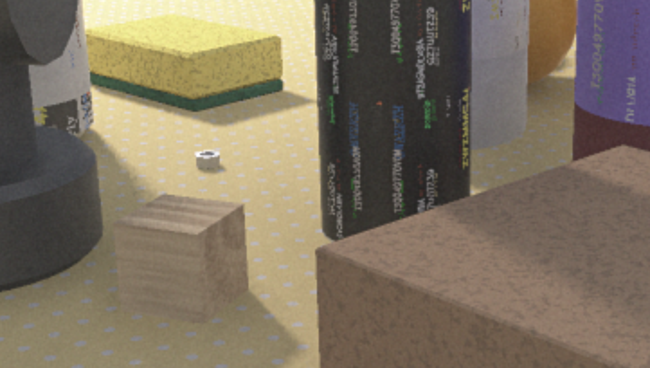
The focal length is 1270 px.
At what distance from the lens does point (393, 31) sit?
1.331 ft

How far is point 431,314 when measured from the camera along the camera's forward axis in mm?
314

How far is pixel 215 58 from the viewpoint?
24.74 inches

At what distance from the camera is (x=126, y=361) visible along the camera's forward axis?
369 millimetres

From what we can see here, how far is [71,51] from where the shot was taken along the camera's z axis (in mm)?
565

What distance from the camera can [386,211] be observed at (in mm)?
425

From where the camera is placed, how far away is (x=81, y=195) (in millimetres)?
435
